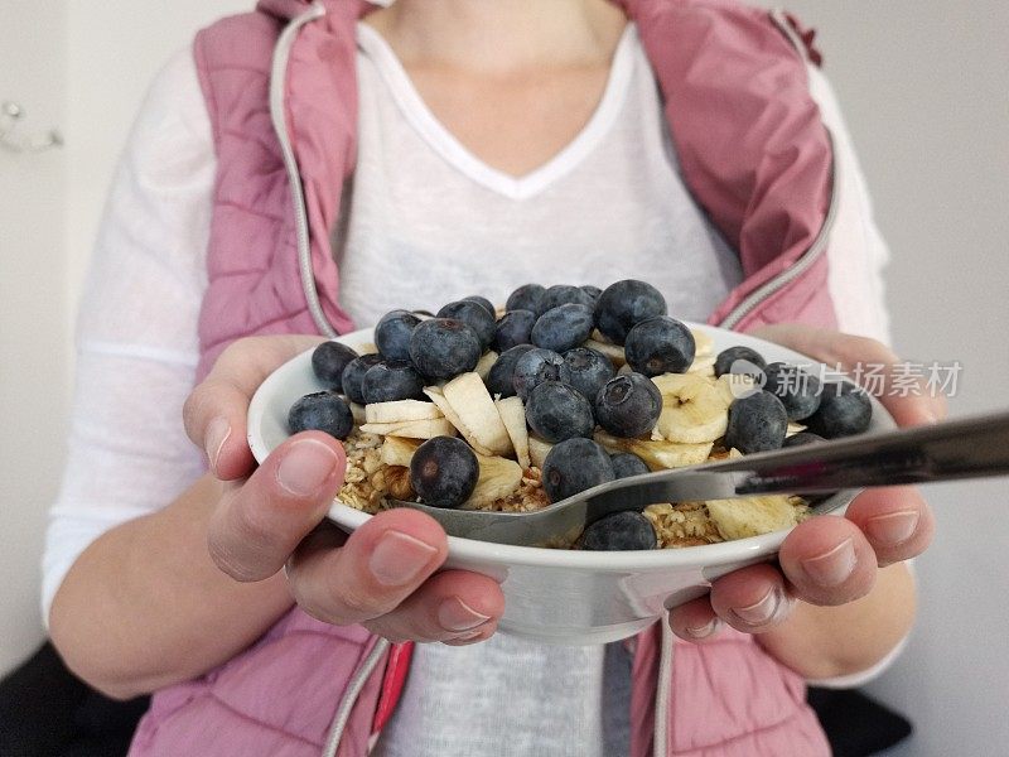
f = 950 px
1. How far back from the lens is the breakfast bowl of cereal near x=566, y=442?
Roughly 22.2 centimeters.
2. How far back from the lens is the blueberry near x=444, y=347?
Roughly 24.9 centimeters.
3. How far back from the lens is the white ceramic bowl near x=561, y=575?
Roughly 19.4 centimeters.
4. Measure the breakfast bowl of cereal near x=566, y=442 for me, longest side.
16.0 centimeters end to end.
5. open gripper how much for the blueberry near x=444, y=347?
Best guess: 1.8 centimeters.
